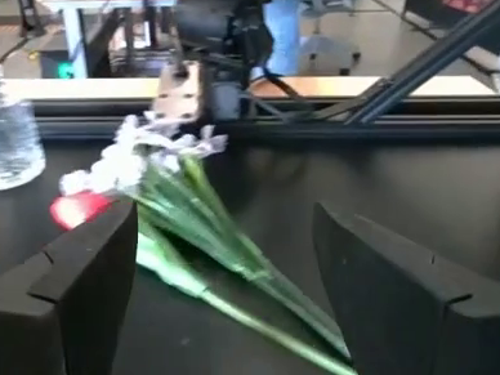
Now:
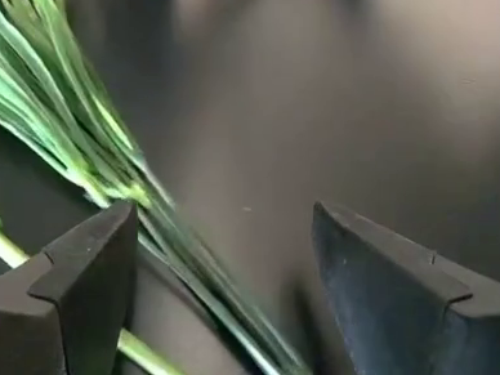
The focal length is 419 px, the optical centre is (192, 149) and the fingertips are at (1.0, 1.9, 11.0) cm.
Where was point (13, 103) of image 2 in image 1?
[192, 226]
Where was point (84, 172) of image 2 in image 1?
[238, 264]
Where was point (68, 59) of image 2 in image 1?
[215, 203]
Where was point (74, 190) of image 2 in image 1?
[238, 277]
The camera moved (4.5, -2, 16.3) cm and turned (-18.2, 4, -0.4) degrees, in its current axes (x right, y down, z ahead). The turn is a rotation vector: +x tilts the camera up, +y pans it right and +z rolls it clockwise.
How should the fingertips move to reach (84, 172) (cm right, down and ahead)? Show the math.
In image 1: (238, 264)
Lens distortion: small
With the camera's turn undone = (238, 264) rotated by (18.2, -4, 0.4) degrees = (207, 128)
Disparity in x = 207 - 84 = 123 px
Pixels from centre = 207 - 192 = 15 px
Depth = (focal length * move right - pixels from centre * move ahead) / disparity = (419 * 4.5 - 15 * 16.3) / 123 = (1885.5 - 244.5) / 123 = 1641 / 123 = 13.3 cm
Right of the camera = (x - centre x) * depth / focal length = (84 - 192) * 13.3 / 419 = -3.4 cm
Down from the camera = (y - centre y) * depth / focal length = (172 - 149) * 13.3 / 419 = 0.7 cm
Offset = (right, down, depth) - fingertips = (-3.4, 0.7, 13.3) - (1.0, 1.9, 11.0) = (-4.4, -1.2, 2.3) cm
Would closing now pinch that exact spot? no
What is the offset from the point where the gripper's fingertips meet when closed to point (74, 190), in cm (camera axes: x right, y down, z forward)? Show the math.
In image 1: (238, 277)
Lens distortion: small
With the camera's turn undone = (238, 277) rotated by (18.2, -4, 0.4) degrees = (207, 140)
Disparity in x = 207 - 74 = 133 px
Pixels from centre = 207 - 192 = 15 px
Depth = (focal length * move right - pixels from centre * move ahead) / disparity = (419 * 4.5 - 15 * 16.3) / 133 = (1885.5 - 244.5) / 133 = 1641 / 133 = 12.3 cm
Right of the camera = (x - centre x) * depth / focal length = (74 - 192) * 12.3 / 419 = -3.5 cm
Down from the camera = (y - centre y) * depth / focal length = (190 - 149) * 12.3 / 419 = 1.2 cm
Offset = (right, down, depth) - fingertips = (-3.5, 1.2, 12.3) - (1.0, 1.9, 11.0) = (-4.5, -0.7, 1.3) cm
Would closing now pinch that exact spot? no
